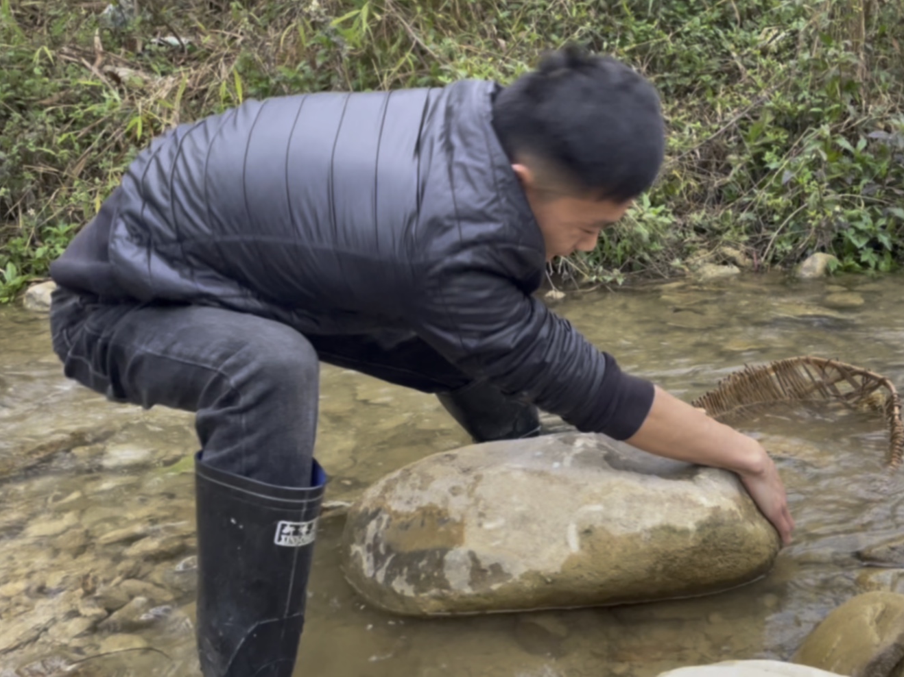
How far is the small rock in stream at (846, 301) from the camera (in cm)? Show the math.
Opposite edges: (822, 301), (865, 299)
Real size ≈ 20.6 cm
Size in the image = sqrt((865 - 822)^2 + (301 - 299)^2) = 43 px
Focal length ≈ 970 px
Distance from the camera = focal length * real size / size in the image = 970 * 20.6 / 43 = 464.7 cm
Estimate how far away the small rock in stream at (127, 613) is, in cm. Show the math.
Opposite edges: (102, 629), (147, 598)
Real size ≈ 12.6 cm
Size in the image = sqrt((147 - 102)^2 + (629 - 598)^2) = 55 px
Distance from the camera = focal length * real size / size in the image = 970 * 12.6 / 55 = 222.2 cm
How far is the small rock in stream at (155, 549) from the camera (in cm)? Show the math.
Opposite edges: (124, 551), (187, 547)
Real size ≈ 16.5 cm
Size in the image = sqrt((187 - 124)^2 + (551 - 547)^2) = 63 px
Distance from the camera = focal length * real size / size in the image = 970 * 16.5 / 63 = 254.0 cm
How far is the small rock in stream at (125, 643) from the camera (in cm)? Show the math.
Opposite edges: (97, 651), (148, 643)
Real size ≈ 11.4 cm
Size in the image = sqrt((148 - 97)^2 + (651 - 643)^2) = 52 px
Distance from the camera = focal length * real size / size in the image = 970 * 11.4 / 52 = 212.7 cm
